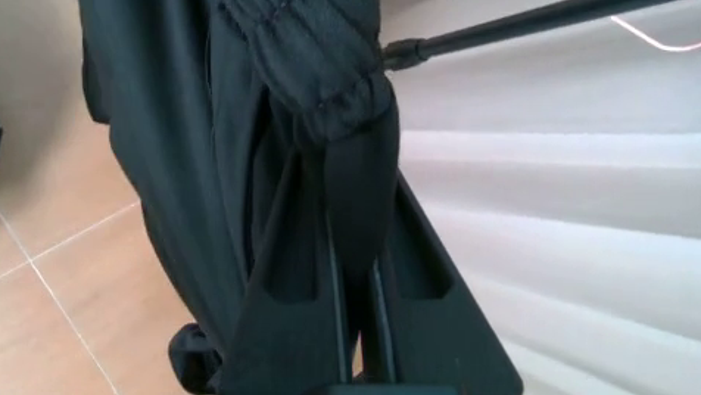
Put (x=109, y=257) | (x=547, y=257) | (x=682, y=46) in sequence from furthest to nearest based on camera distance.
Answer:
(x=109, y=257) > (x=547, y=257) > (x=682, y=46)

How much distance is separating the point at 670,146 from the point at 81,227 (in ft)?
3.658

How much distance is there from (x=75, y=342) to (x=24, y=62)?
2.163 feet

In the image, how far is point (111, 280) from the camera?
1.105 meters

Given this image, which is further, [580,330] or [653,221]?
[580,330]

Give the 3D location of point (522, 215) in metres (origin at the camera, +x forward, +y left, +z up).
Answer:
(0.849, -0.291, -0.030)

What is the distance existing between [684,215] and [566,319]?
0.325m

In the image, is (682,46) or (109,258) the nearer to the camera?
(682,46)

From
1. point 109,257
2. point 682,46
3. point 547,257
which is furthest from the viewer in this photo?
point 109,257

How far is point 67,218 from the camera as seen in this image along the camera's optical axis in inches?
40.65

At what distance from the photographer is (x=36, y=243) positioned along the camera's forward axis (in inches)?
39.61

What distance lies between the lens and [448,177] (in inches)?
37.64

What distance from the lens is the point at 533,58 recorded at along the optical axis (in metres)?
0.686

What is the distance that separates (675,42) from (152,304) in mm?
1148

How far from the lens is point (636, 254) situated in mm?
712

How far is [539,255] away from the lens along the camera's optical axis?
2.830 feet

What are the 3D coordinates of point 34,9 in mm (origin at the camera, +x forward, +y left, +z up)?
(931, 685, 407)

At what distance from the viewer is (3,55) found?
91.6 cm

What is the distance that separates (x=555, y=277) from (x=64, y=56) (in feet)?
3.588

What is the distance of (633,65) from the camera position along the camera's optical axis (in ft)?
1.924

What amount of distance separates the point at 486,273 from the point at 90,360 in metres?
0.944

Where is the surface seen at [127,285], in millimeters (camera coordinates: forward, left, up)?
(1126, 551, -217)

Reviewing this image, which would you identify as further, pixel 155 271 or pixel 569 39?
pixel 155 271
